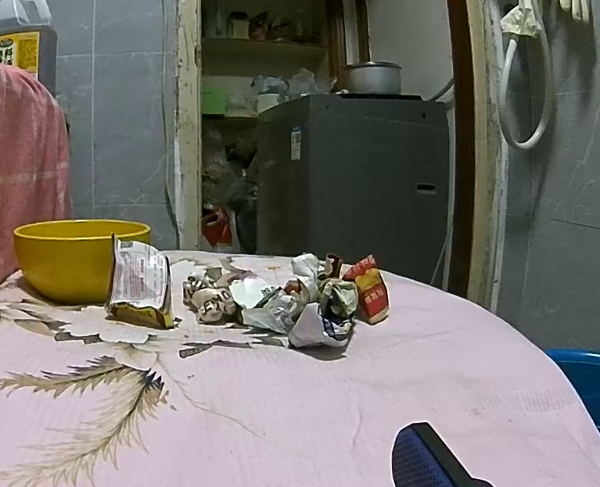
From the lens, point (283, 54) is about 2215mm away.
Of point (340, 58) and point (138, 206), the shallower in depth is point (138, 206).
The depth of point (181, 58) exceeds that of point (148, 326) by 491mm.
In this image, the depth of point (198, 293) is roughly 408mm.
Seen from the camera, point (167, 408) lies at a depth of 223mm.
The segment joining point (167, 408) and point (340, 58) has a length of 2191mm.
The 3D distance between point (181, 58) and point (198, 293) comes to 619mm.
